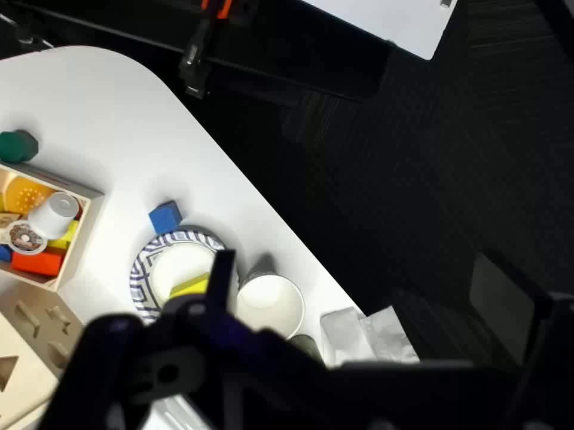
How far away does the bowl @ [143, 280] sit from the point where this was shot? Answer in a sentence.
The camera is separated from the bowl @ [143, 280] by 61.7cm.
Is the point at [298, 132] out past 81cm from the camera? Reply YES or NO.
YES.
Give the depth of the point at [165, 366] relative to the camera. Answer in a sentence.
The image puts the point at [165, 366] at a depth of 11.2cm.
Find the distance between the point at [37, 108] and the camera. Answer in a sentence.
The camera is separated from the point at [37, 108] by 58.7cm.
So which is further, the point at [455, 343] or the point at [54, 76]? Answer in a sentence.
Of the point at [455, 343] and the point at [54, 76], the one sitting further away is the point at [455, 343].
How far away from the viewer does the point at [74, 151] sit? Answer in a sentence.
The distance from the camera to the point at [74, 151] is 60.1cm.
